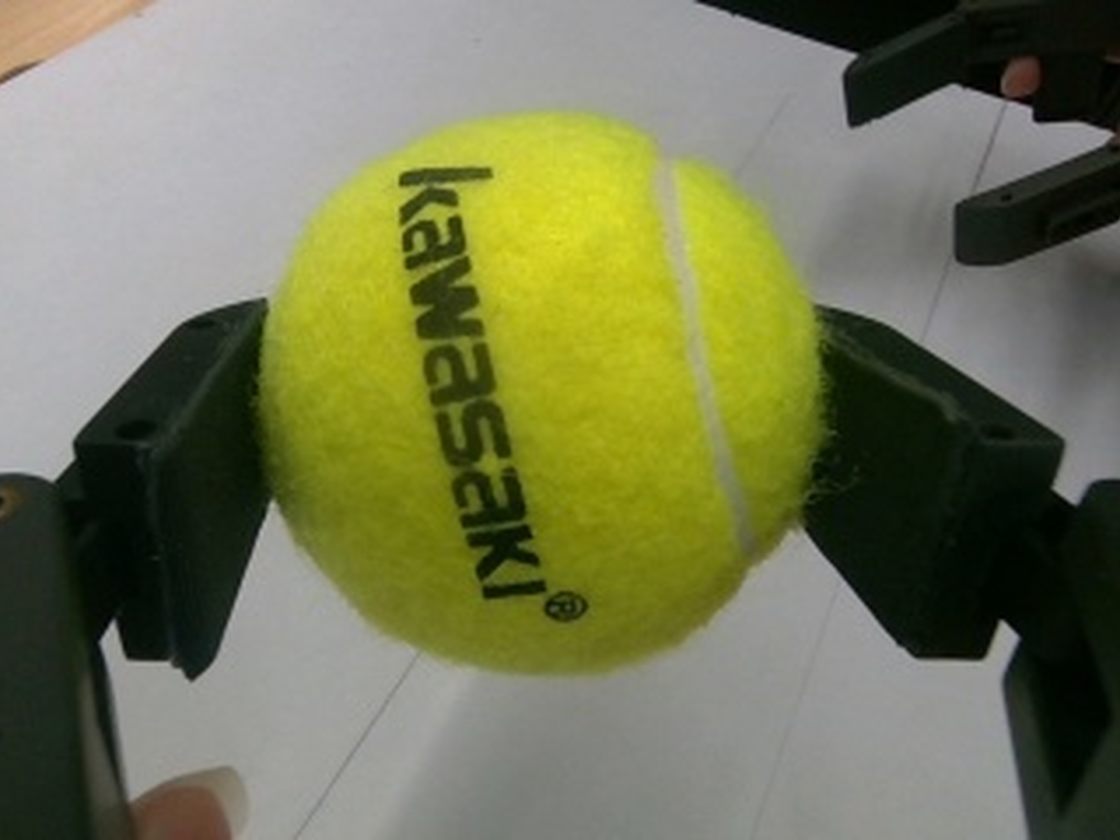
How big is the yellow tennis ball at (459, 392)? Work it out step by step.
True span ≈ 6.5 cm
Endpoints: (260, 392), (820, 392)
Span in the image = 820 - 260 = 560 px
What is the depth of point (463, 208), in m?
0.079
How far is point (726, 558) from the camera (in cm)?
8.2
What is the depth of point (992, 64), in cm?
25.9
